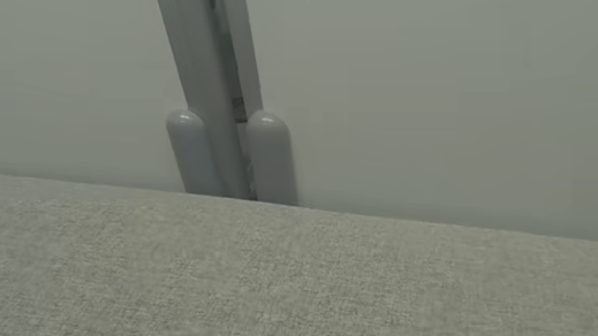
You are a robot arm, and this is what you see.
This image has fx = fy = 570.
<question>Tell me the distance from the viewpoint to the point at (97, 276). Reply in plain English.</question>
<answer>21.9 cm, roughly.</answer>
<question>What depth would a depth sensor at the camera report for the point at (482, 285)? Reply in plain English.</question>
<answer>It's roughly 20.8 cm from the lens.</answer>
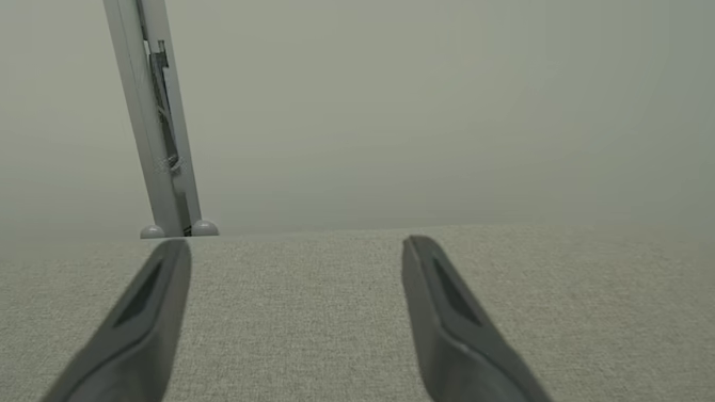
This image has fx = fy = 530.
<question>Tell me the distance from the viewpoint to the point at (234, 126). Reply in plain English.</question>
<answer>70.2 cm, roughly.</answer>
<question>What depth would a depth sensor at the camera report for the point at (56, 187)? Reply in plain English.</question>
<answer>It's roughly 71.6 cm from the lens.</answer>
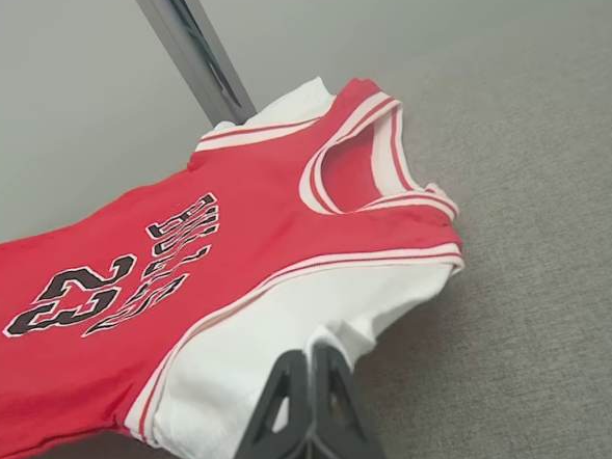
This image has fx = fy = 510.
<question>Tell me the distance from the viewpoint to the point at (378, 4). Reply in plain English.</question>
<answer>72.3 cm, roughly.</answer>
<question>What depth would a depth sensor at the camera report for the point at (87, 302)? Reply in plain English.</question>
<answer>It's roughly 33.4 cm from the lens.</answer>
